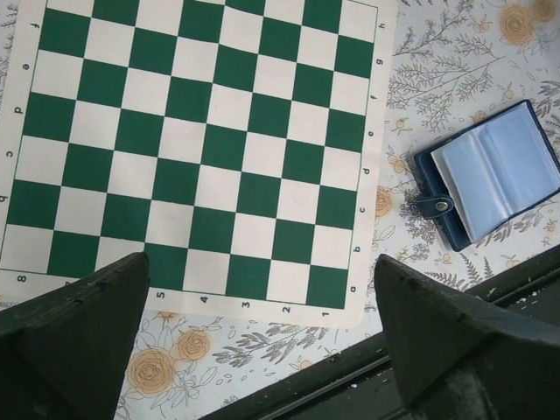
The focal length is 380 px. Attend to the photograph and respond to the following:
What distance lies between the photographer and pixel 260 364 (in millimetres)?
332

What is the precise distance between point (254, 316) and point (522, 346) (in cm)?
28.4

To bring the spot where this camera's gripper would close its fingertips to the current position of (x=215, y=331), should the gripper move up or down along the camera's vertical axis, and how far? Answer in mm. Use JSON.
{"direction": "down", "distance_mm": 85}

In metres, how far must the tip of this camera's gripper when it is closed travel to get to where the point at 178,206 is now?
0.193

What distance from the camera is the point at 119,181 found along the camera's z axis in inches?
12.35

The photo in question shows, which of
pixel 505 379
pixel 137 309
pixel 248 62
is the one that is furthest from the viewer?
pixel 248 62

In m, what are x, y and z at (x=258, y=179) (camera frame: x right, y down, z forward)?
(-0.020, -0.027, 0.339)

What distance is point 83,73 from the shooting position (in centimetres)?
31.3

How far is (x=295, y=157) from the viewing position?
0.348 meters

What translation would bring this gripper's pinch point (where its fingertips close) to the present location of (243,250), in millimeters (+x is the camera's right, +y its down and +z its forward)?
(-24, 16, 184)

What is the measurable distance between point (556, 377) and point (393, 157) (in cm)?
33.1

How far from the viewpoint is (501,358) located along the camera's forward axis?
7.0 centimetres

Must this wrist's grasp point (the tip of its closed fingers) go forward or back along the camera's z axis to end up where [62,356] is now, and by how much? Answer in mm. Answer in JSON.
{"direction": "back", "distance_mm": 65}

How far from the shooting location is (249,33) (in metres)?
0.346

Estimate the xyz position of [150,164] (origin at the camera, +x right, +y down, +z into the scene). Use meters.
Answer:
(-0.112, -0.039, 0.320)

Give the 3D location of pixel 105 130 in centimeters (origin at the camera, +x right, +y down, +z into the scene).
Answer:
(-14.9, -6.7, 31.4)

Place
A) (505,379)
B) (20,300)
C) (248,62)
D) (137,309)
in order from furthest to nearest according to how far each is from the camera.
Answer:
(248,62)
(20,300)
(137,309)
(505,379)

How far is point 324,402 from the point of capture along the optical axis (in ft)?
1.121

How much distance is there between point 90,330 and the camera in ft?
0.316

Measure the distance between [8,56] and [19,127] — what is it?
0.198ft

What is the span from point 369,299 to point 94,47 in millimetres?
334

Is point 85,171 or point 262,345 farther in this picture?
point 262,345

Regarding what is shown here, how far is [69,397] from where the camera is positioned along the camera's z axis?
86 millimetres

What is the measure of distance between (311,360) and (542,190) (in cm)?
29.0

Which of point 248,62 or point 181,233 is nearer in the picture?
point 181,233

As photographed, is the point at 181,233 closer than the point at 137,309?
No

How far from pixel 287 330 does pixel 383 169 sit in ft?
0.582
